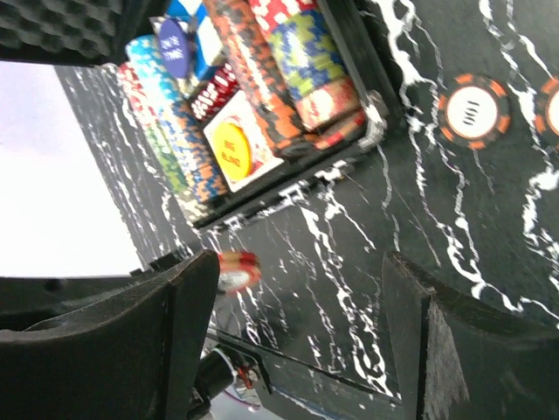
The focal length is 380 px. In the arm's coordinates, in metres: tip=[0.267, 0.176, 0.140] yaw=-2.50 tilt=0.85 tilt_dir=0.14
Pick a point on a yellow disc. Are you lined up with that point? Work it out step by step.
Yellow disc: at (233, 152)
Going straight down, the gripper lands at: (450, 169)
Error right in the image: about -0.168 m
Error up in the image: about -0.021 m (as if seen from straight overhead; perspective puts the point's pixel above the landing spot)
Image right, in the arm's axes = (cos(yaw), sin(yaw)) = (cos(-2.50), sin(-2.50)) = (-0.801, -0.598)
Image up, in the arm's axes = (-sin(yaw), cos(yaw)) = (0.598, -0.801)
Move = error right * image right + error up * image up = -0.168 * (-0.801, -0.598) + (-0.021) * (0.598, -0.801) = (0.122, 0.117) m
Goal = tip + move = (0.267, 0.176) + (0.122, 0.117) = (0.389, 0.293) m
Length of the move = sqrt(0.122^2 + 0.117^2) = 0.169 m
Lined up (within 0.02 m)? 0.169 >= 0.02, so no
